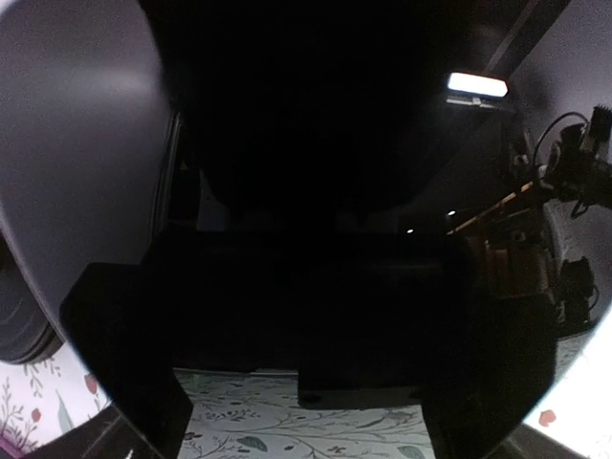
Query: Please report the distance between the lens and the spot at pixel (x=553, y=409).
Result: 10.4 cm
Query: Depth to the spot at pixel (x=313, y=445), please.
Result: 10.8 cm
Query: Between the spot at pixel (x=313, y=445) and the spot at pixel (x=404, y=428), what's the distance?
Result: 3.7 cm
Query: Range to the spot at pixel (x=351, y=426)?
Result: 10.9 cm
